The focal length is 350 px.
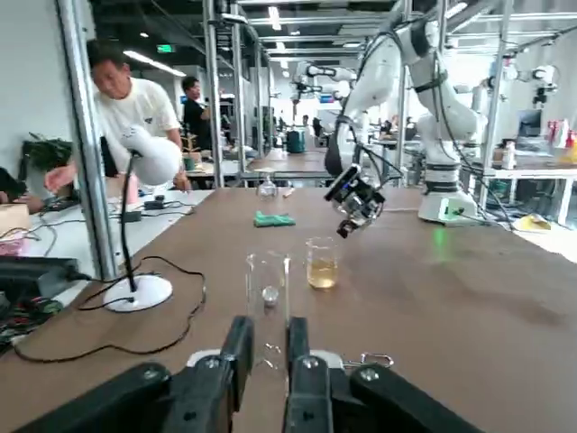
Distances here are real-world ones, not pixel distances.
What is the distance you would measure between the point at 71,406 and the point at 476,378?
556 millimetres

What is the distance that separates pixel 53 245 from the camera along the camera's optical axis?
43.59 inches

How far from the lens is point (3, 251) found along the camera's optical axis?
1.07 metres

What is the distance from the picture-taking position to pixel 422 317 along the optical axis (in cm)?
66.4

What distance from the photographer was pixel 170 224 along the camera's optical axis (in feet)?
4.33

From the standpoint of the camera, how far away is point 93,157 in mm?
757

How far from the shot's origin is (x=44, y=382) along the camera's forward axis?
0.51 meters

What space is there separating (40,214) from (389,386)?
1.78 m

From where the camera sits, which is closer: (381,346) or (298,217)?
(381,346)

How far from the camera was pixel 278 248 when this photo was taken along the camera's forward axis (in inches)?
40.92

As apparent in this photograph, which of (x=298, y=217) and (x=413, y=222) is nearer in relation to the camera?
(x=413, y=222)

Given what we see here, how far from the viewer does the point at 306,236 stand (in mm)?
1139

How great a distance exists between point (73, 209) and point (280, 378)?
5.700ft

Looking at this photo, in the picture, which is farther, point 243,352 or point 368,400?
point 243,352

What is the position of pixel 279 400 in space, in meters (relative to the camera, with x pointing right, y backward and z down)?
(-0.014, -0.469, 0.241)

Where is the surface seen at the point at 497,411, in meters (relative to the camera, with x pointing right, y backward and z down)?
(0.265, -0.444, 0.243)

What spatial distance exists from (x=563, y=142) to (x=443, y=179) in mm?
2055

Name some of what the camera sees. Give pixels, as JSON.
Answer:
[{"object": "clear test tube", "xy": [268, 291]}]
